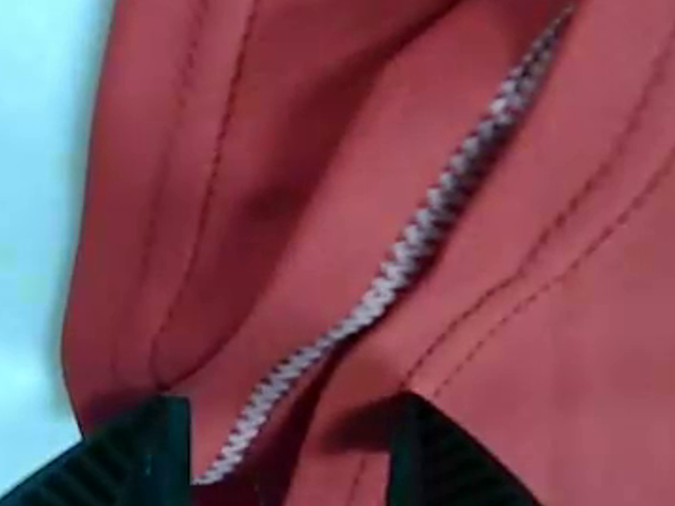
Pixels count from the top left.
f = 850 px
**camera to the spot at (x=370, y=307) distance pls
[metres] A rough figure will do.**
Approx. 0.13 metres.

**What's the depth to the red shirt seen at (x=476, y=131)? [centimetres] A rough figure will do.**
Approx. 12 centimetres.

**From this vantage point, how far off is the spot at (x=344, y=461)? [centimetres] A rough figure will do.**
Approx. 14 centimetres.

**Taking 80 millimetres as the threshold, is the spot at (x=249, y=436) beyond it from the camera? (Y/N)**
Y.

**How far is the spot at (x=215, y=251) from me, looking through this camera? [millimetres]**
Approx. 125 millimetres.

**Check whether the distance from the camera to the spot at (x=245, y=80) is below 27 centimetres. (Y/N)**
Y.

